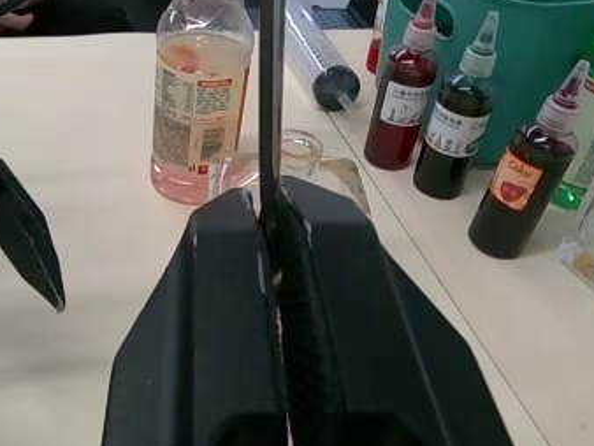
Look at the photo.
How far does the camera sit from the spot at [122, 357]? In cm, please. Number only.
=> 6.9
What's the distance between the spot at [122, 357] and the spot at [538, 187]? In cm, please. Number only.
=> 44.0
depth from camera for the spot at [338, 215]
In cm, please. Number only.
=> 8.0
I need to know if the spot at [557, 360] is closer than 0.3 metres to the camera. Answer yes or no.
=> no
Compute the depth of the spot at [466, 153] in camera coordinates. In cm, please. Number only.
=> 52.5
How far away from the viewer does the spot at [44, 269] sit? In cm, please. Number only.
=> 30.0
